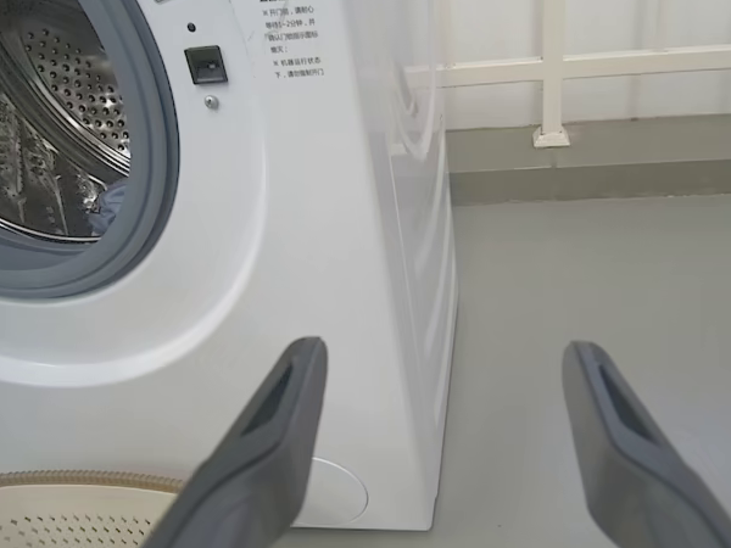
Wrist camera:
Tell which is farther away: the spot at (79, 354) or the spot at (59, 202).
(A) the spot at (59, 202) (B) the spot at (79, 354)
Answer: (A) the spot at (59, 202)
Distance of the spot at (567, 111) from the lens?
(A) 82.8 centimeters (B) 117.5 centimeters (C) 58.3 centimeters
Answer: (B) 117.5 centimeters
Which is closer to the camera if you compare the spot at (302, 541) and the spot at (250, 20)?
(A) the spot at (302, 541) (B) the spot at (250, 20)
Answer: (B) the spot at (250, 20)
What's the as-the-crow-flies distance from the spot at (250, 20) to the spot at (235, 504)?
(A) 53.4 centimeters (B) 30.8 centimeters
Answer: (B) 30.8 centimeters
How far off is the spot at (235, 504) from whoever took this picture?
(A) 24.9 centimeters (B) 7.0 centimeters (C) 13.2 centimeters
Answer: (B) 7.0 centimeters
How long would a straight line from the spot at (59, 202) to the spot at (674, 283) be?
(A) 36.7 centimeters (B) 17.1 centimeters (C) 78.5 centimeters
Answer: (C) 78.5 centimeters
Next, the distance between the spot at (79, 354) and the spot at (567, 111).
(A) 50.0 centimeters (B) 35.4 centimeters (C) 100.1 centimeters (D) 70.8 centimeters
Answer: (C) 100.1 centimeters
Depth estimate for the spot at (674, 283), please.
(A) 83.2 centimeters (B) 22.0 centimeters (C) 42.8 centimeters
Answer: (A) 83.2 centimeters
